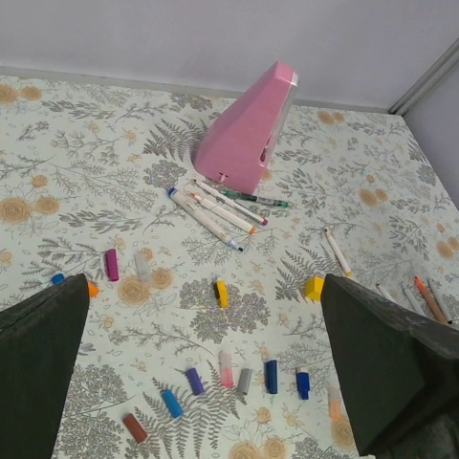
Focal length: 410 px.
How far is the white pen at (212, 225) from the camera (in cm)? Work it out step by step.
Actual size ≈ 13.8 cm
Edges: (170, 189), (241, 250)
Size in pixels = sqrt((241 - 170)^2 + (250 - 189)^2) = 94 px
Depth = focal length * actual size / size in pixels = 410 * 13.8 / 94 = 60.2 cm
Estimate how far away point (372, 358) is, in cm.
10.4
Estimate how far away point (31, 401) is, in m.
0.10
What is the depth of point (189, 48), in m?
0.70
